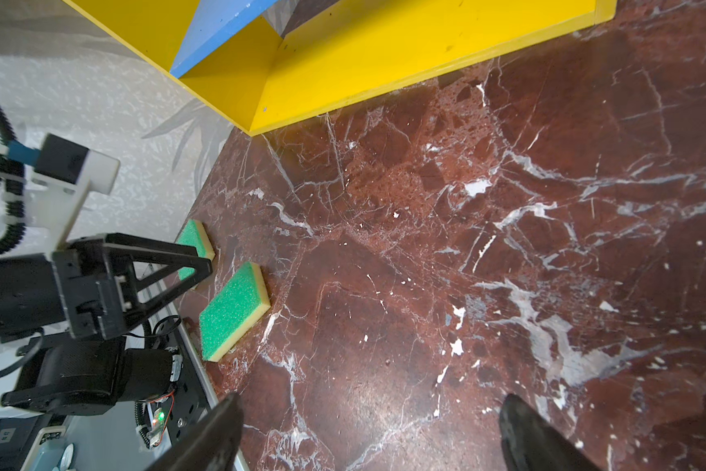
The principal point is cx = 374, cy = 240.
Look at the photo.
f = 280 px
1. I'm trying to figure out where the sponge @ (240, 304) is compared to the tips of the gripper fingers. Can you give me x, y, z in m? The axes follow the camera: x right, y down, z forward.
-0.159, 0.016, 0.253
